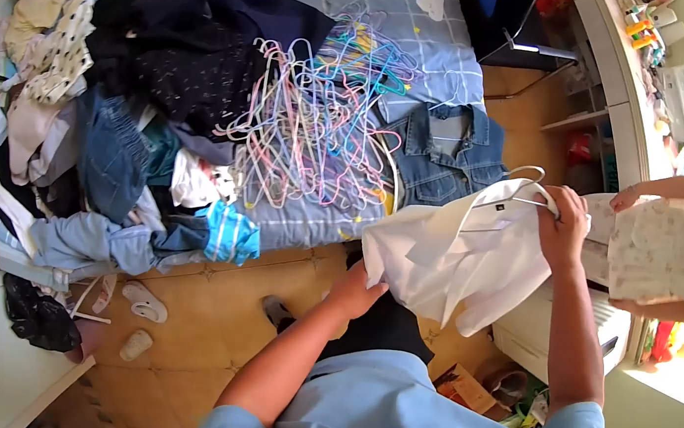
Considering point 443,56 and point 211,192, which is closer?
point 211,192

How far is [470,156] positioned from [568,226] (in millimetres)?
603

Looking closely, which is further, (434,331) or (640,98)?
(434,331)

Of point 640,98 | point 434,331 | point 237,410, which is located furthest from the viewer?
point 434,331

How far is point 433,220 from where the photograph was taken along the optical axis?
39.7 centimetres

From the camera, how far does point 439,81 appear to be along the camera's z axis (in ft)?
2.872

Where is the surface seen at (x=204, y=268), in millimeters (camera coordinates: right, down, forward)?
(-653, 254, 1316)

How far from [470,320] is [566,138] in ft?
4.571

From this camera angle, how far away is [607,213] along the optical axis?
0.768 metres

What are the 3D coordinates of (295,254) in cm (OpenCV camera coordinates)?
(-20.3, 17.4, 130.7)

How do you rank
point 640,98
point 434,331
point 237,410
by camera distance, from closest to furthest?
1. point 237,410
2. point 640,98
3. point 434,331

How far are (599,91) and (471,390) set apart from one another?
184.8 centimetres

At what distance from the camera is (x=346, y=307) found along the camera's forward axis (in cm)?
48.5

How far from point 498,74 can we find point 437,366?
1.647m

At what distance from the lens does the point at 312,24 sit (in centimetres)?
80.3

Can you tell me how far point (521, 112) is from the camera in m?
1.489

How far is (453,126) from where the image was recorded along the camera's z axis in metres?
0.884

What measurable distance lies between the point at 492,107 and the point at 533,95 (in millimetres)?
288

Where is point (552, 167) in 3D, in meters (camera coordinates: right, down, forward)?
(1.390, -0.313, 1.657)

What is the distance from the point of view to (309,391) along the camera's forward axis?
0.393 meters

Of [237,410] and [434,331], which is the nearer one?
[237,410]

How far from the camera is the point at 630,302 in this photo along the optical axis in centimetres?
68.3

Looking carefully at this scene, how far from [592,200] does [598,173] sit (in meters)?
0.853
